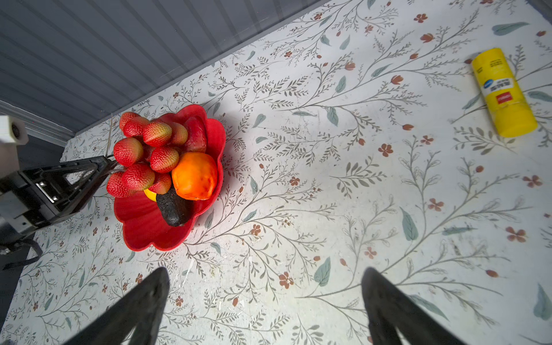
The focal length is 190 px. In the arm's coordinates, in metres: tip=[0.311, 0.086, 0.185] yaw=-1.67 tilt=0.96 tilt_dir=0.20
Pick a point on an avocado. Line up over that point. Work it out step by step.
Avocado: at (177, 207)
Where the gripper would land: (324, 272)
Error right in the picture ~ -0.216 m
Error up in the picture ~ 0.085 m
Picture right, in the arm's axes = (cos(yaw), sin(yaw)) = (cos(-1.67), sin(-1.67)) = (-0.099, -0.995)
Picture up, in the arm's axes = (-sin(yaw), cos(yaw)) = (0.995, -0.099)
Move = error right * picture right + error up * picture up = -0.216 * (-0.099, -0.995) + 0.085 * (0.995, -0.099) = (0.106, 0.207) m
Goal = tip + move = (0.311, 0.086) + (0.106, 0.207) = (0.417, 0.293) m
Distance to move = sqrt(0.106**2 + 0.207**2) = 0.233 m
Already lined up (within 0.02 m)? 0.233 >= 0.02, so no
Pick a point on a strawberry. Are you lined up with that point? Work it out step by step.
Strawberry: at (139, 176)
Where the gripper would land: (324, 272)
Error right in the picture ~ -0.217 m
Error up in the picture ~ 0.108 m
Picture right, in the arm's axes = (cos(yaw), sin(yaw)) = (cos(-1.67), sin(-1.67)) = (-0.099, -0.995)
Picture up, in the arm's axes = (-sin(yaw), cos(yaw)) = (0.995, -0.099)
Move = error right * picture right + error up * picture up = -0.217 * (-0.099, -0.995) + 0.108 * (0.995, -0.099) = (0.129, 0.205) m
Goal = tip + move = (0.311, 0.086) + (0.129, 0.205) = (0.440, 0.291) m
Distance to move = sqrt(0.129**2 + 0.205**2) = 0.242 m
Lined up (within 0.02 m)? 0.242 >= 0.02, so no
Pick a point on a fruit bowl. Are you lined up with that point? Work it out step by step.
Fruit bowl: at (146, 230)
Where the gripper would land: (324, 272)
Error right in the picture ~ -0.294 m
Error up in the picture ~ 0.056 m
Picture right, in the arm's axes = (cos(yaw), sin(yaw)) = (cos(-1.67), sin(-1.67)) = (-0.099, -0.995)
Picture up, in the arm's axes = (-sin(yaw), cos(yaw)) = (0.995, -0.099)
Move = error right * picture right + error up * picture up = -0.294 * (-0.099, -0.995) + 0.056 * (0.995, -0.099) = (0.085, 0.287) m
Goal = tip + move = (0.311, 0.086) + (0.085, 0.287) = (0.396, 0.373) m
Distance to move = sqrt(0.085**2 + 0.287**2) = 0.299 m
Lined up (within 0.02 m)? 0.299 >= 0.02, so no
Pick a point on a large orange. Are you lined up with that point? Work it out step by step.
Large orange: at (194, 173)
Where the gripper would land: (324, 272)
Error right in the picture ~ -0.171 m
Error up in the picture ~ 0.126 m
Picture right, in the arm's axes = (cos(yaw), sin(yaw)) = (cos(-1.67), sin(-1.67)) = (-0.099, -0.995)
Picture up, in the arm's axes = (-sin(yaw), cos(yaw)) = (0.995, -0.099)
Move = error right * picture right + error up * picture up = -0.171 * (-0.099, -0.995) + 0.126 * (0.995, -0.099) = (0.142, 0.158) m
Goal = tip + move = (0.311, 0.086) + (0.142, 0.158) = (0.453, 0.244) m
Distance to move = sqrt(0.142**2 + 0.158**2) = 0.212 m
Lined up (within 0.02 m)? 0.212 >= 0.02, so no
